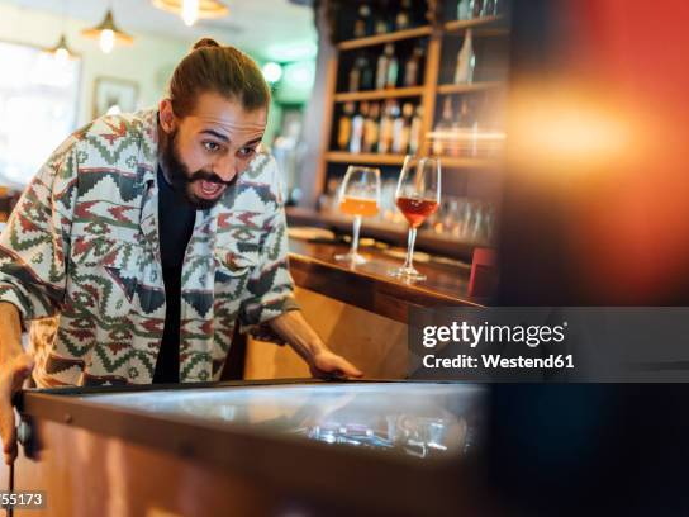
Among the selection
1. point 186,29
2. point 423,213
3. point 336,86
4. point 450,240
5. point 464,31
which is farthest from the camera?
point 186,29

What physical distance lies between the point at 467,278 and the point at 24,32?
7.97 metres

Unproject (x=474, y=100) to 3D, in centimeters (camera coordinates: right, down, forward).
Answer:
(59, -72, 326)

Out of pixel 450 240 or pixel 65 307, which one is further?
pixel 450 240

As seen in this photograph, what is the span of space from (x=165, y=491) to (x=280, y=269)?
35.9 inches

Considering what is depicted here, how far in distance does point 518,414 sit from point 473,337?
0.26 metres

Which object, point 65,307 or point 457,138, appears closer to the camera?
point 65,307

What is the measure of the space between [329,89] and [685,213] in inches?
155

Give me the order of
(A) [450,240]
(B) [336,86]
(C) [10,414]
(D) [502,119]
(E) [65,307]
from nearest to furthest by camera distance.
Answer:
(D) [502,119], (C) [10,414], (E) [65,307], (A) [450,240], (B) [336,86]

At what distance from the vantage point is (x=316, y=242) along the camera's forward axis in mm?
2193

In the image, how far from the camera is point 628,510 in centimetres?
47

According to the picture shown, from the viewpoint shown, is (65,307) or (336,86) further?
(336,86)

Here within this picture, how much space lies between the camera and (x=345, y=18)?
4.21m

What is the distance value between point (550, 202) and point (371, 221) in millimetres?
2766

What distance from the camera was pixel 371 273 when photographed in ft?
4.83

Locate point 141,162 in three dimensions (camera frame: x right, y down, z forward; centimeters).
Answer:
(-36, -17, 128)

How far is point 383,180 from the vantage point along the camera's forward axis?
13.0ft

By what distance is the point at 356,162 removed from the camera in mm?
4200

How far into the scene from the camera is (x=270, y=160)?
4.70 feet

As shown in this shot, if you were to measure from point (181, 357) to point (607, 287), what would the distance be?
1003 mm

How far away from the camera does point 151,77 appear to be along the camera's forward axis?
8.81 meters

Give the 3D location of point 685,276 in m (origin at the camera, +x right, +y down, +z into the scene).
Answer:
(0.25, 0.01, 0.52)

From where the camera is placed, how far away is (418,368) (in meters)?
0.96
